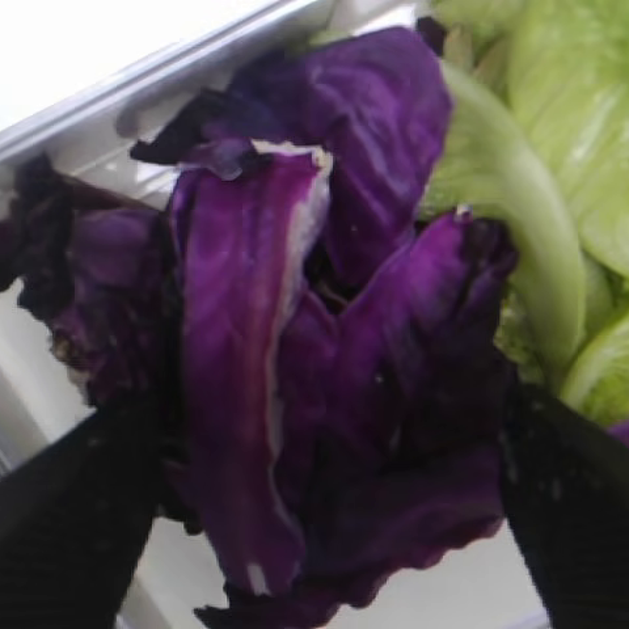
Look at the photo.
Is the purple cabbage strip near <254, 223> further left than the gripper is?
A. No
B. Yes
B
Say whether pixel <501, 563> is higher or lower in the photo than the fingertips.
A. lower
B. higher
A
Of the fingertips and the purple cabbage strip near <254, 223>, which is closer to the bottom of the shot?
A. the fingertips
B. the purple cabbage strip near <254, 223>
A
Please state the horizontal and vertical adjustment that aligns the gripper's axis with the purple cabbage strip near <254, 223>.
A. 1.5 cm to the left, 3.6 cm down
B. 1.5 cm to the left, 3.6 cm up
B
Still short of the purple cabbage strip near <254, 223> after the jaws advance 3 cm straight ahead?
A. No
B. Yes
A
